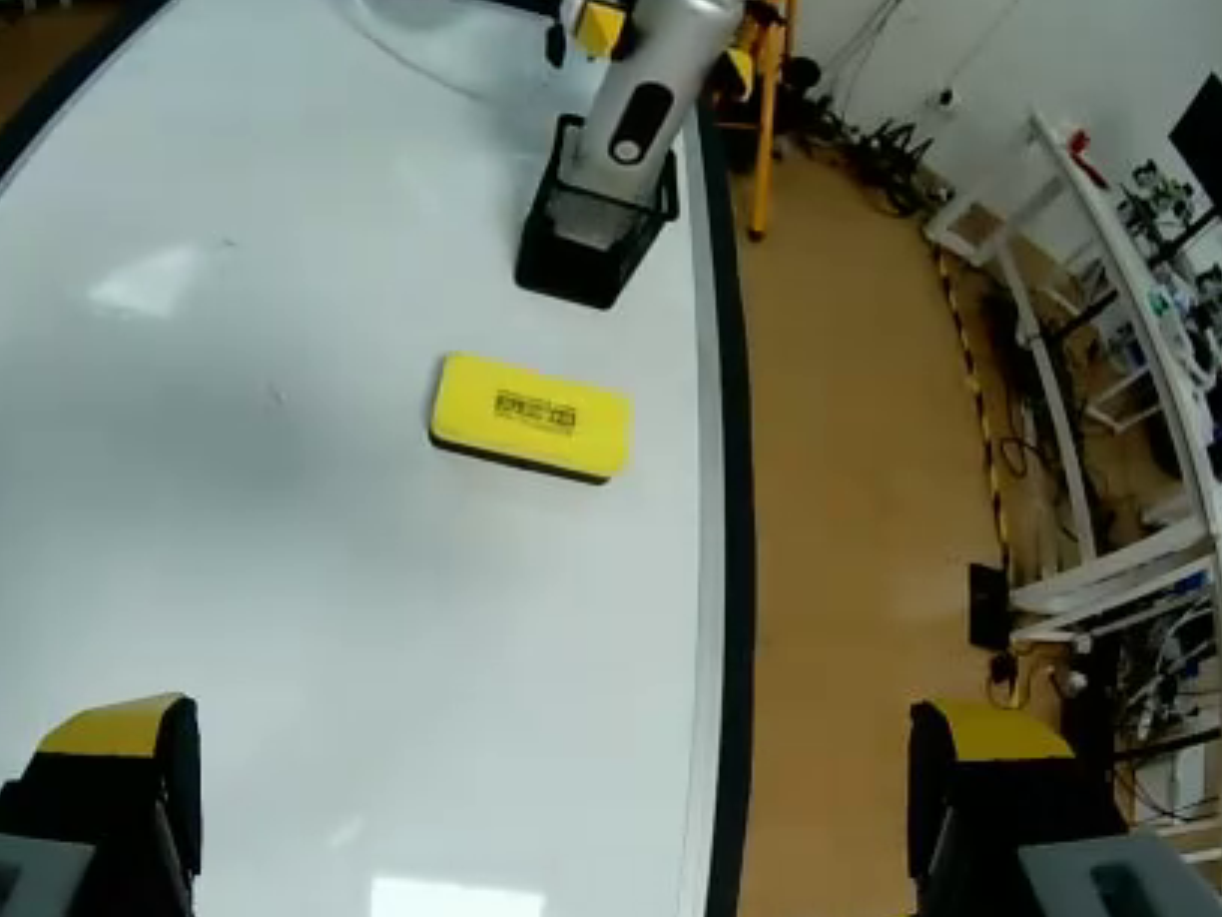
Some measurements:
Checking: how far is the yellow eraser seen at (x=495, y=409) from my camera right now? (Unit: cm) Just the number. 34.2
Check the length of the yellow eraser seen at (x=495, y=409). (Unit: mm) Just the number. 109
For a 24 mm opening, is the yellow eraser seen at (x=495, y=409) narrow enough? No
